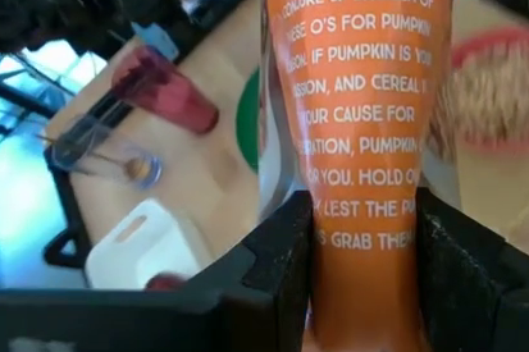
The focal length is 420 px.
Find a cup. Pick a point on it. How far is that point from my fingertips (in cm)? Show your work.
Where the fingertips would meet: pixel (356, 206), depth ≈ 11.0 cm
Cup: pixel (92, 150), depth ≈ 60.5 cm
Forward = object depth - fingertip depth = 60.5 - 11.0 = 49.5 cm
Right of the fingertips ≈ -34.0 cm
Down from the fingertips ≈ 0.6 cm
Distance = √(forward² + right² + down²) = √(49.5² + (-34.0)² + 0.6²) = 60.1 cm
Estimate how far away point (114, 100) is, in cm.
82.8
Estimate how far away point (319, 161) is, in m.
0.09
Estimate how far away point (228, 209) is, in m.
0.62
